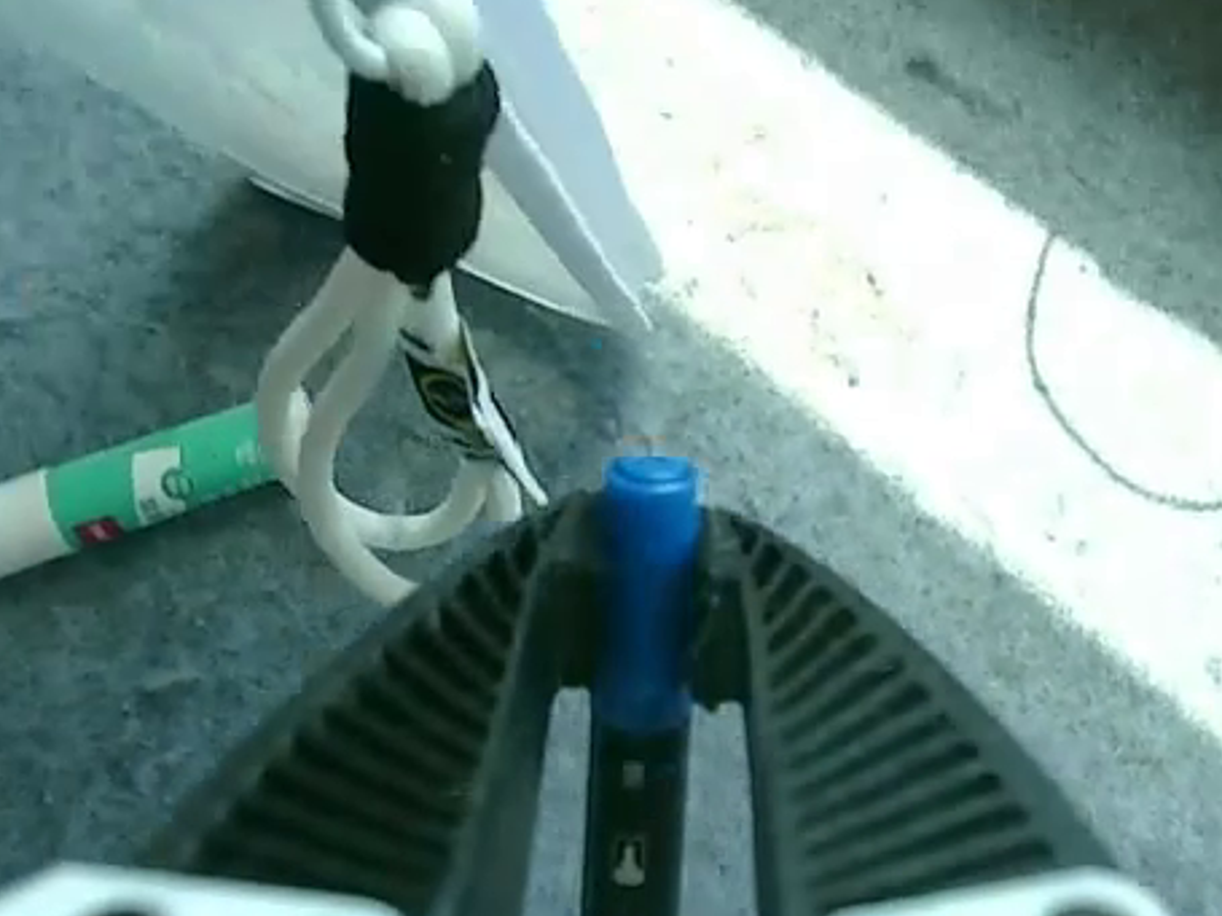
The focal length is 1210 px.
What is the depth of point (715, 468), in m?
0.32
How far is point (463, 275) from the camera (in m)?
0.33
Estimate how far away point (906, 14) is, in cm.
37.8
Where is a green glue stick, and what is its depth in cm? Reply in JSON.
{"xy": [47, 514], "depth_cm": 27.2}
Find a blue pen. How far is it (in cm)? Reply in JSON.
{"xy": [648, 506], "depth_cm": 12.0}
